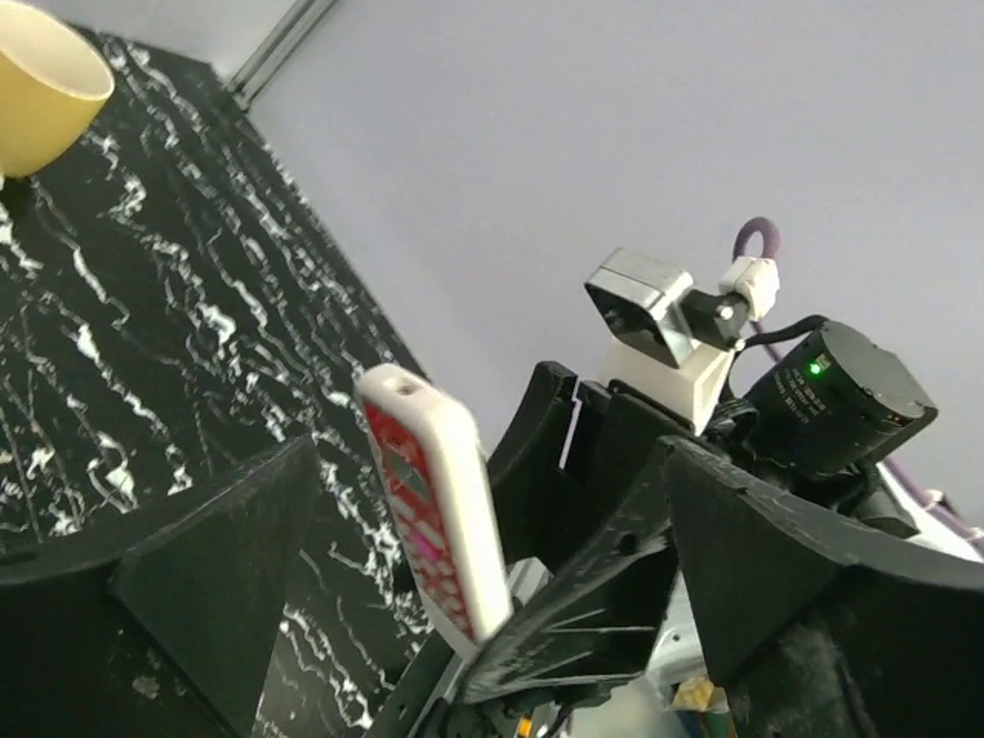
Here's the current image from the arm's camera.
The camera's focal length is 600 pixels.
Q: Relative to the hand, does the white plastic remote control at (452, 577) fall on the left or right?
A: left
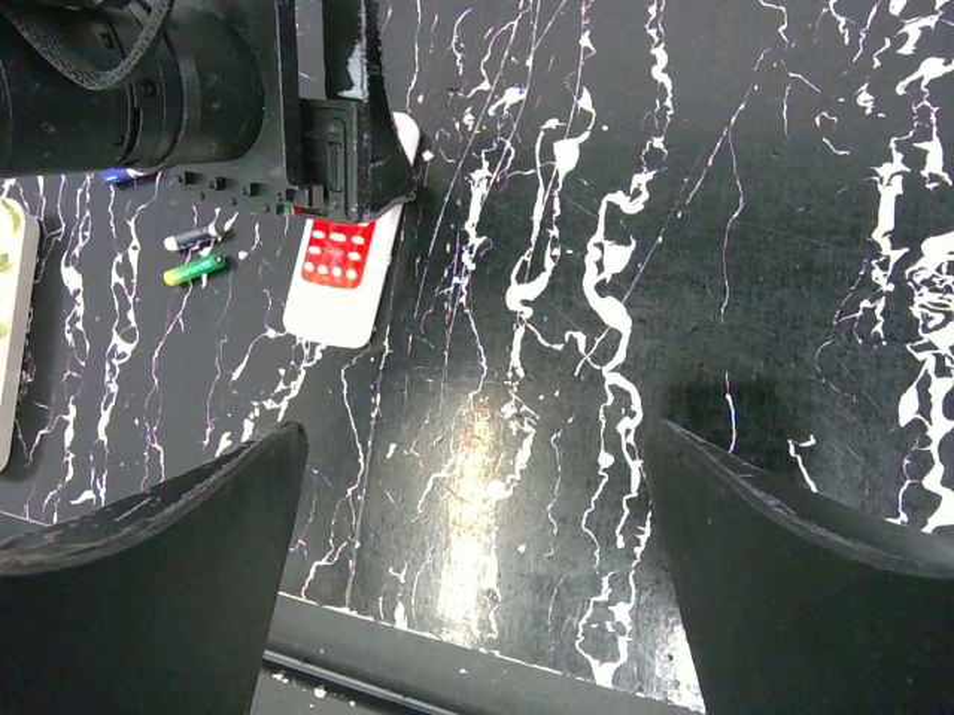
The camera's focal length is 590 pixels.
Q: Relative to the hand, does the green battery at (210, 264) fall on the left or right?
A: left
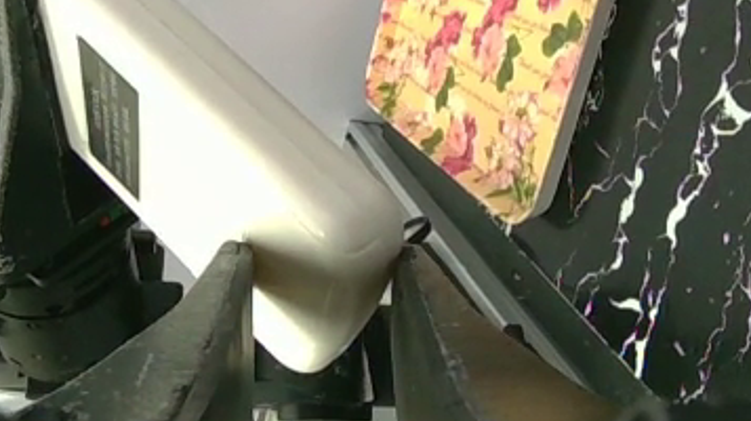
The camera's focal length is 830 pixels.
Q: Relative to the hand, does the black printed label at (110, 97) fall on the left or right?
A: left
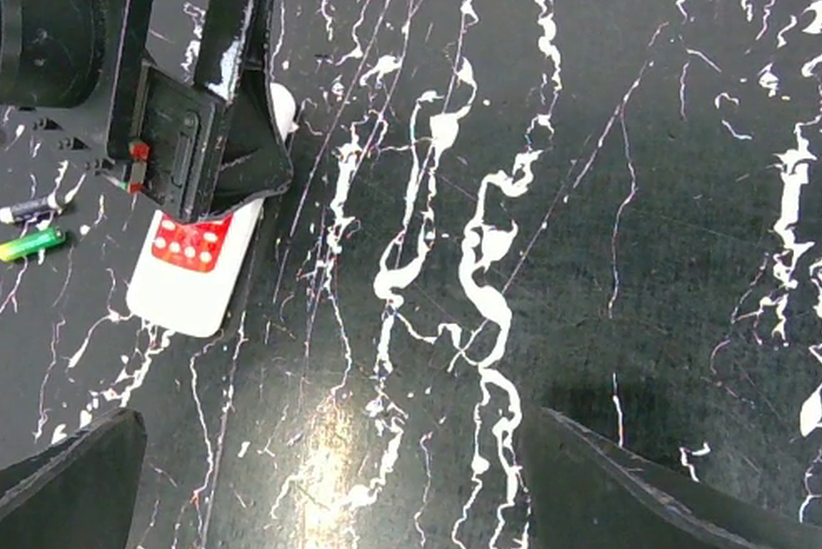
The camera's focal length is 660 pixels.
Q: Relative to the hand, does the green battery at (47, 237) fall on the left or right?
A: left
